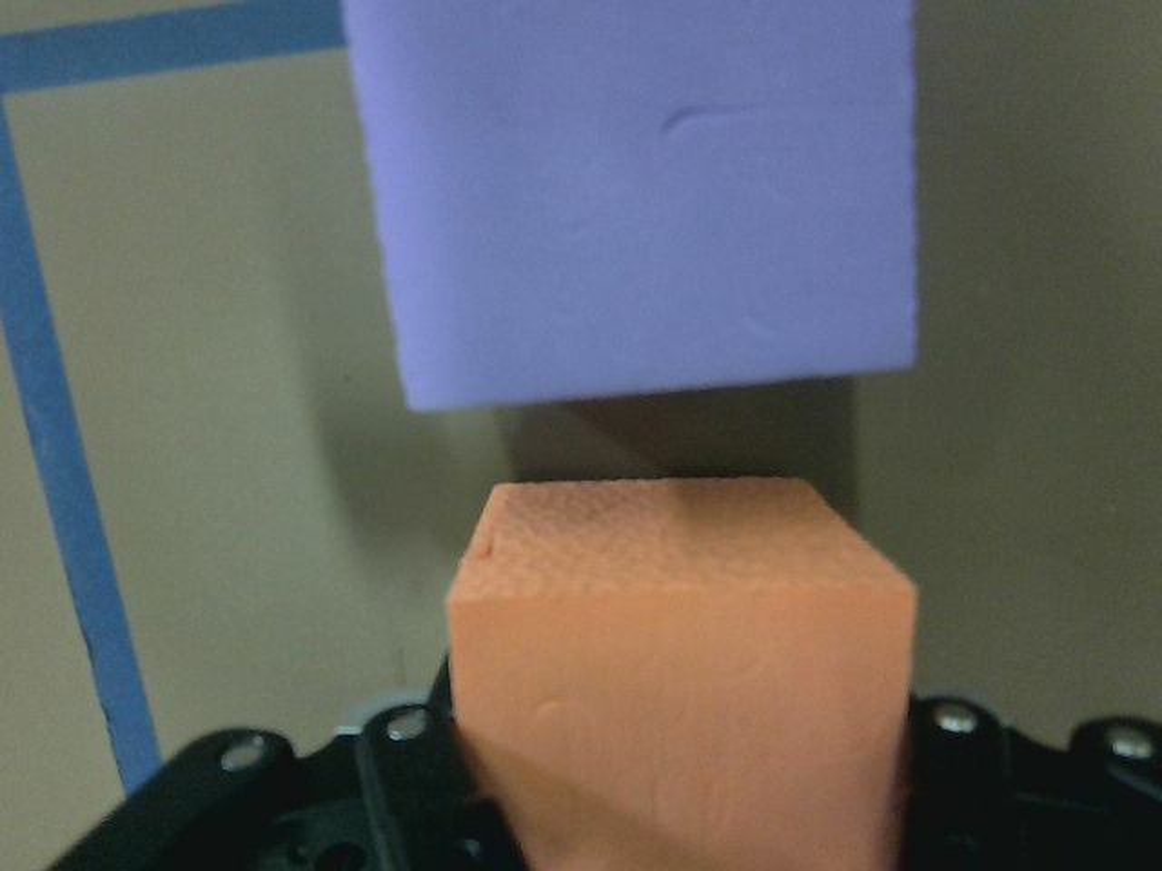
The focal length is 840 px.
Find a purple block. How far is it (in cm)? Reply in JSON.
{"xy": [643, 195], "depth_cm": 9.1}
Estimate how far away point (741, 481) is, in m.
0.155
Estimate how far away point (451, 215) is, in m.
0.091
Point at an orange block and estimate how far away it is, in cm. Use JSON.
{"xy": [683, 652], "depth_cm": 10.8}
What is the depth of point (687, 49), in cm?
8.9
